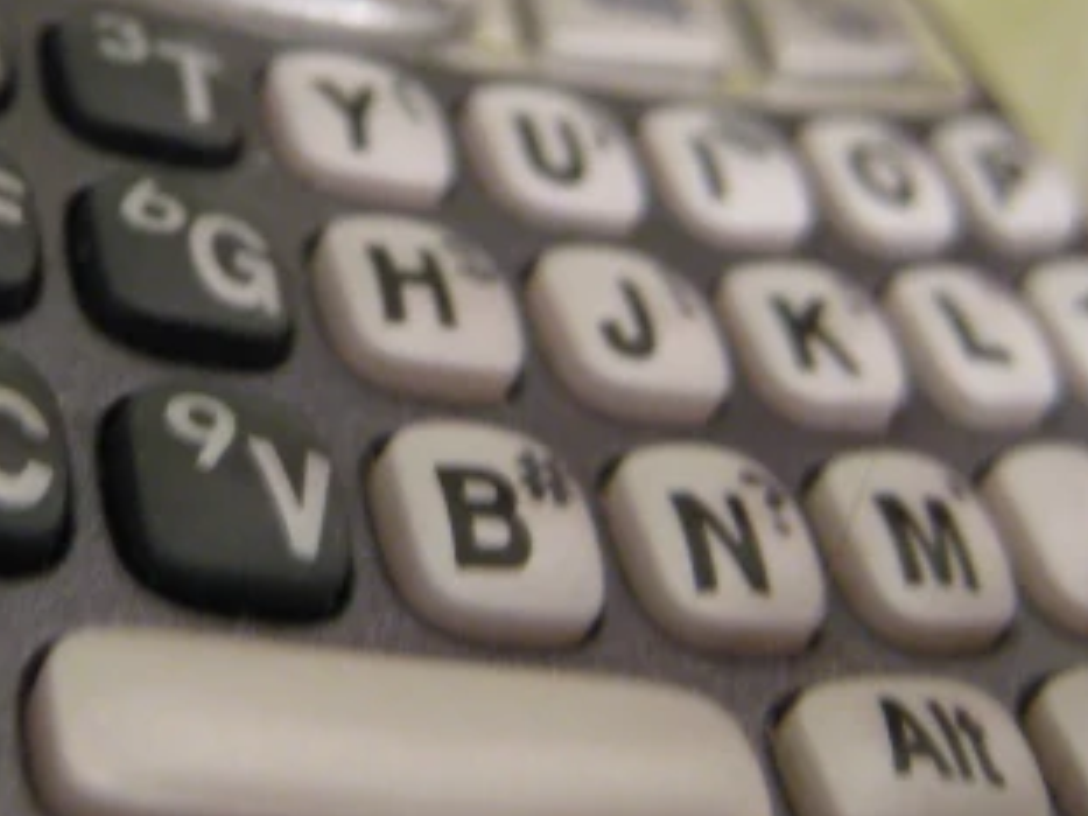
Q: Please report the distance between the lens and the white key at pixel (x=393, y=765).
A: ~6.2 cm
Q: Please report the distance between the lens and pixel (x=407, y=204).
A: ~7.6 cm
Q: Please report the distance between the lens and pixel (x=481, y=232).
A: ~7.6 cm
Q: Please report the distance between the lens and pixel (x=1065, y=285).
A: ~8.1 cm
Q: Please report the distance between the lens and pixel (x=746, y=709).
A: ~6.6 cm
